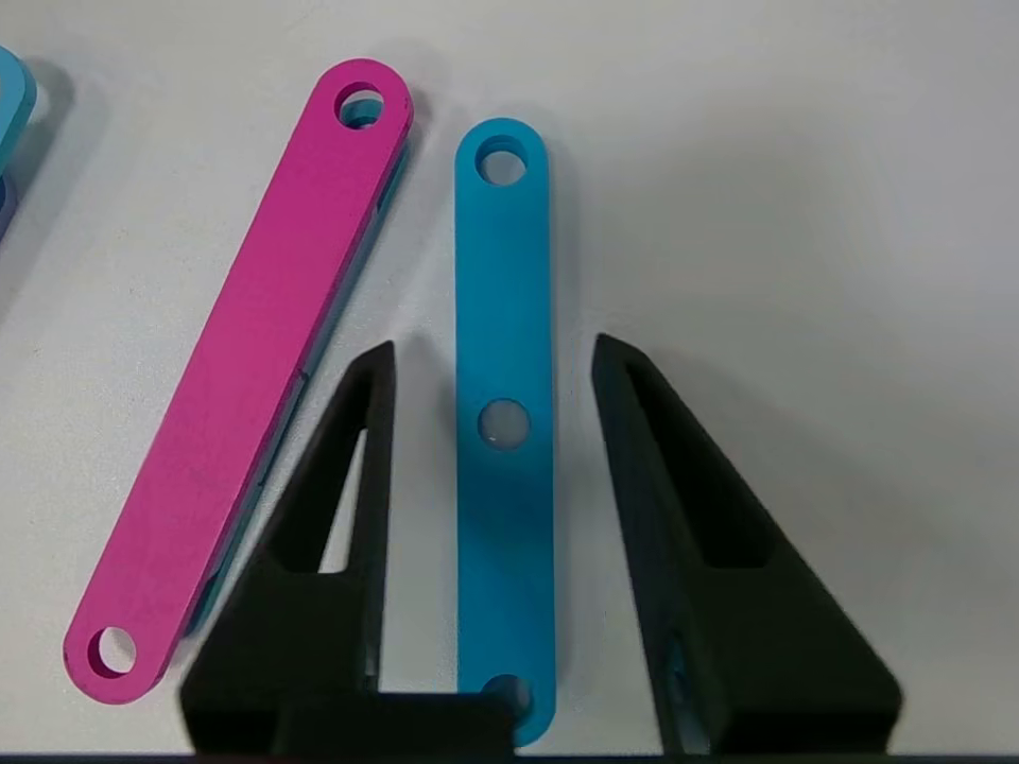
[INFO] camera range to the pink bar: 129 millimetres
[INFO] the pink bar span across: 21 millimetres
[INFO] longest extent of the pink bar: 130 millimetres
